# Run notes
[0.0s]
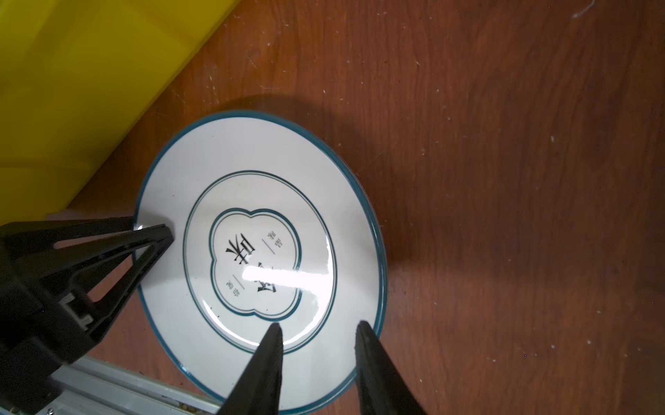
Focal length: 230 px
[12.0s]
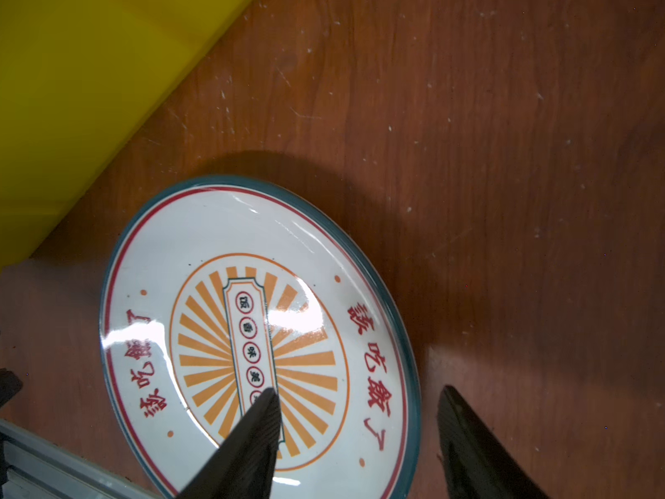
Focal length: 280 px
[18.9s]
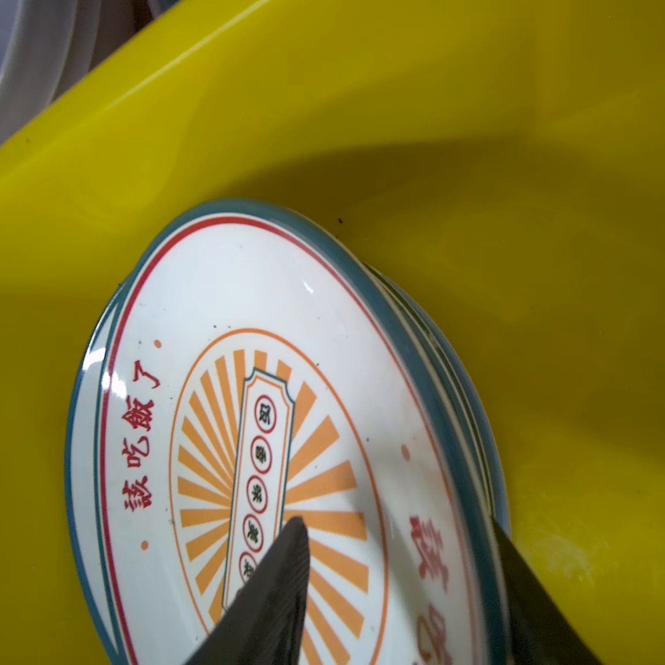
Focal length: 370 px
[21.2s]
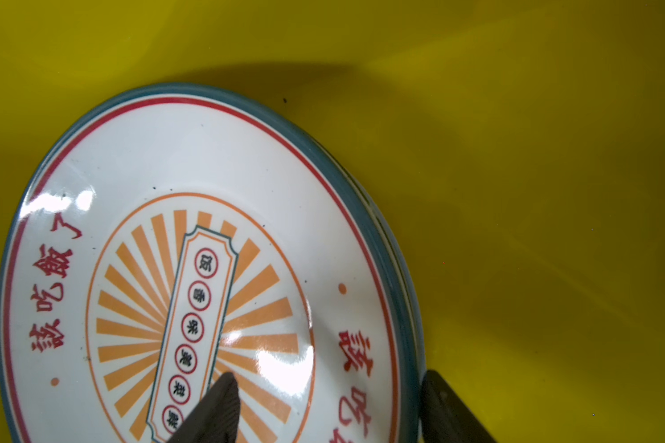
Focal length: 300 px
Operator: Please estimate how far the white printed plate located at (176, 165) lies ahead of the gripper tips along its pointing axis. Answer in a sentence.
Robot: The gripper's remaining advance to be level with the white printed plate located at (176, 165) is 6.3 cm.
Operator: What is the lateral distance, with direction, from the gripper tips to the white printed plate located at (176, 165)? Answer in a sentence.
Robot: Relative to the jaws, the side-to-side position of the white printed plate located at (176, 165) is 6.2 cm to the left.
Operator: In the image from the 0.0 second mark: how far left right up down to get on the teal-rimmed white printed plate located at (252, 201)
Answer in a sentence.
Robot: Centering the claw on the teal-rimmed white printed plate located at (252, 201) means moving it 4.6 cm to the left and 1.3 cm up.
